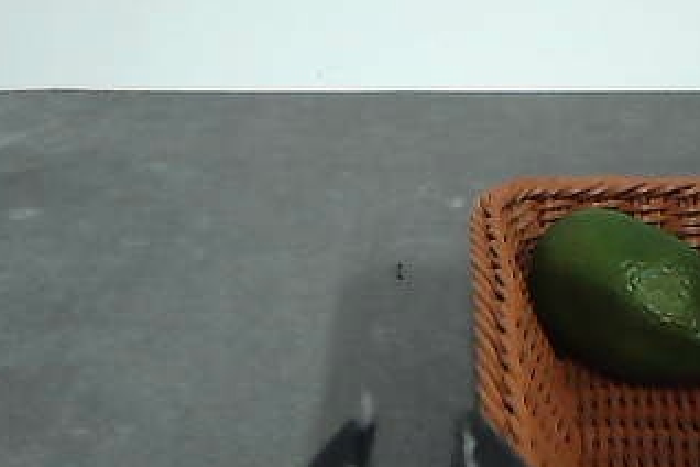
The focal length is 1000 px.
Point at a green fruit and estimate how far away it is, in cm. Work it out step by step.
Pixel: (628, 300)
Edge pixels: (605, 371), (665, 232)
Apparent size = √((665 - 605)² + (371 - 232)²) = 151 px
Actual size ≈ 5.7 cm
Depth = focal length · actual size / apparent size = 1000 · 5.7 / 151 = 37.7 cm
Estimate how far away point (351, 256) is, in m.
0.509
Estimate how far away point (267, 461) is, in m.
0.361
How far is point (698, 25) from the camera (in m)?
0.727
